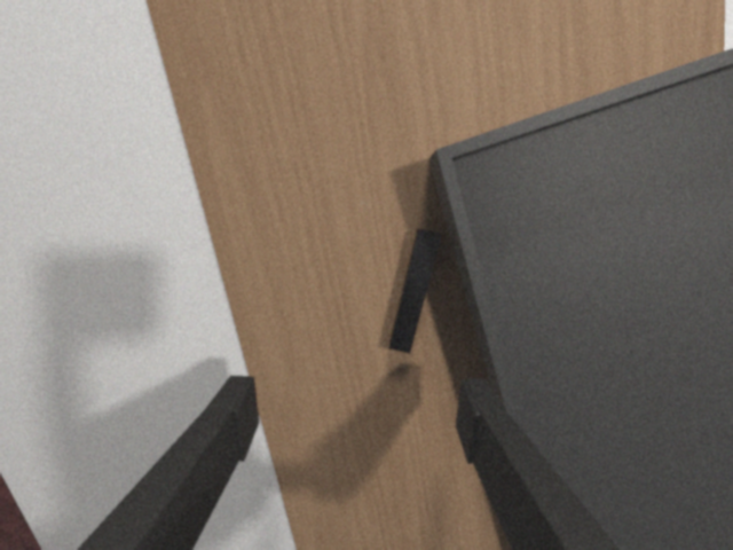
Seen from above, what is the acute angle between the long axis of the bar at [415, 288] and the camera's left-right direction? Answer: About 78 deg.
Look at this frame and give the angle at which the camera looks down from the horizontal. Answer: About 77 deg.
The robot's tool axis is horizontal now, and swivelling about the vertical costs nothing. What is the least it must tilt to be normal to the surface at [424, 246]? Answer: About 90 deg.
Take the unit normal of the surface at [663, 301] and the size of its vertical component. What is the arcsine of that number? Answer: About 90 deg.
